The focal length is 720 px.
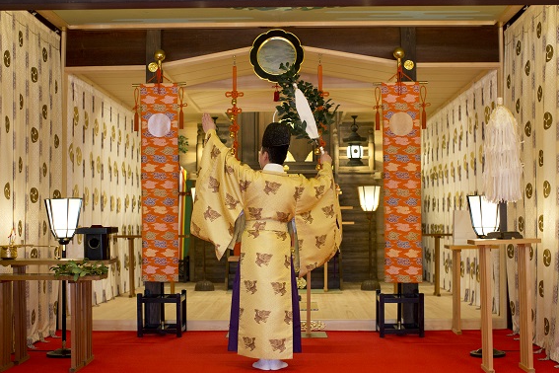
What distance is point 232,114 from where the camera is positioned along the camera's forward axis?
5.76 meters

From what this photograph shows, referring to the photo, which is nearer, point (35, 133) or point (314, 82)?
point (35, 133)

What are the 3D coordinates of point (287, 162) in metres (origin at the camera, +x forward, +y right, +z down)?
(9.85, 0.11, -0.33)

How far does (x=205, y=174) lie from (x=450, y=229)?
4.65 m

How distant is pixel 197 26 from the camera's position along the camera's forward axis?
253 inches

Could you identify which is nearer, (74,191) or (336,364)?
(336,364)

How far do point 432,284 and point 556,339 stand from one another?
4956 mm

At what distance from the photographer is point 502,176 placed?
455 cm

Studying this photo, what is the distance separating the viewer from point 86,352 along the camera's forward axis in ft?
15.7

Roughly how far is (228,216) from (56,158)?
234 cm

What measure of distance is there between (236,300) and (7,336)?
1481mm

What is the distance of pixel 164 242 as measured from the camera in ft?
19.9

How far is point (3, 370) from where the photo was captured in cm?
454

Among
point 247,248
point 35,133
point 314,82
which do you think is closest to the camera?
point 247,248

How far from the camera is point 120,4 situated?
3638 millimetres

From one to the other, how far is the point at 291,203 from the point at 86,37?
2.94 meters

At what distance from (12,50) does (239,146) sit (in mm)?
4923

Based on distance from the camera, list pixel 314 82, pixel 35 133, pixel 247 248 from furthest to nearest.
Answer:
pixel 314 82 > pixel 35 133 > pixel 247 248

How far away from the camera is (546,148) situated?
517 cm

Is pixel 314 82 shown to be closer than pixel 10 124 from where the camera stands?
No

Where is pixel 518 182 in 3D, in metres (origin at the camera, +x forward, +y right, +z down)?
(4.52, 1.50, -0.03)

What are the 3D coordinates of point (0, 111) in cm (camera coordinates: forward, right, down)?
(506, -196, -52)

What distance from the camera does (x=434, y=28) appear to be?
634 centimetres
